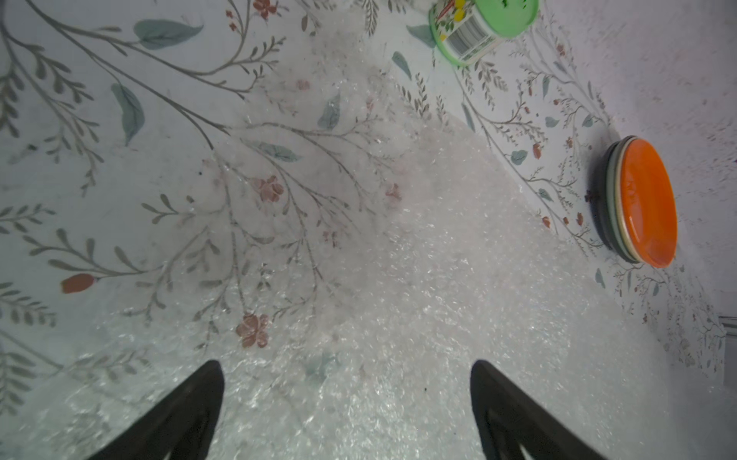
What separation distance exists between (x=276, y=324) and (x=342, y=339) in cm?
4.1

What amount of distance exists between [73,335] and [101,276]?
2.4cm

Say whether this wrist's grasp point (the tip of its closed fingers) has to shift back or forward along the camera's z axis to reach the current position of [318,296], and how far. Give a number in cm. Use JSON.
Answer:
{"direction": "forward", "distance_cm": 5.8}

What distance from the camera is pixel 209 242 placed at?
5.20 inches

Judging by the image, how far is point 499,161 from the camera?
23.4cm

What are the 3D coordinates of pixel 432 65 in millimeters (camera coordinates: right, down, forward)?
(64, -122, 206)

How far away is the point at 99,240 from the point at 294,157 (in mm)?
98

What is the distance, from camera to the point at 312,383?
0.486ft

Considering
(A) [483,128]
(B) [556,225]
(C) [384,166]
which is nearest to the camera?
(C) [384,166]

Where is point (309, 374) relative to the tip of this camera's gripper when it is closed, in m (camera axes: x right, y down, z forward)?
(-0.025, 0.028, 0.053)

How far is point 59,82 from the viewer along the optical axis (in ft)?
0.368

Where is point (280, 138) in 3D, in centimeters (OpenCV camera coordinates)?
(-4.3, -4.9, 15.1)

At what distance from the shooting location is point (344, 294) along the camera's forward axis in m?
0.161

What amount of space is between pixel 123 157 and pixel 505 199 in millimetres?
269

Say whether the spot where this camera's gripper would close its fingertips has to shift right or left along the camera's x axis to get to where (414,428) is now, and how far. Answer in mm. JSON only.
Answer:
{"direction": "right", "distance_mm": 41}

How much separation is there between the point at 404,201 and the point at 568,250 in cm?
21.1

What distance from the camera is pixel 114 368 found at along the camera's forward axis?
0.371ft

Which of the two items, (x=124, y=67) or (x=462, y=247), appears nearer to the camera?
(x=124, y=67)

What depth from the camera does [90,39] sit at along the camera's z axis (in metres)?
0.118

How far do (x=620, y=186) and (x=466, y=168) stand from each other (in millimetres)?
215

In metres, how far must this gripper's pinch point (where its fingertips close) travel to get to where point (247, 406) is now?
0.076

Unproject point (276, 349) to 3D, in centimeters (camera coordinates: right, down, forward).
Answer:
(-4.2, 6.2, 14.2)

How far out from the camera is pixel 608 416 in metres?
0.278

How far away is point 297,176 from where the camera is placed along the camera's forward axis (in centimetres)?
15.4

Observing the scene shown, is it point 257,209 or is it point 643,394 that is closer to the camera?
point 257,209

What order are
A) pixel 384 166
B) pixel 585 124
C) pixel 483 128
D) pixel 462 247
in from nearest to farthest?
pixel 384 166
pixel 462 247
pixel 483 128
pixel 585 124
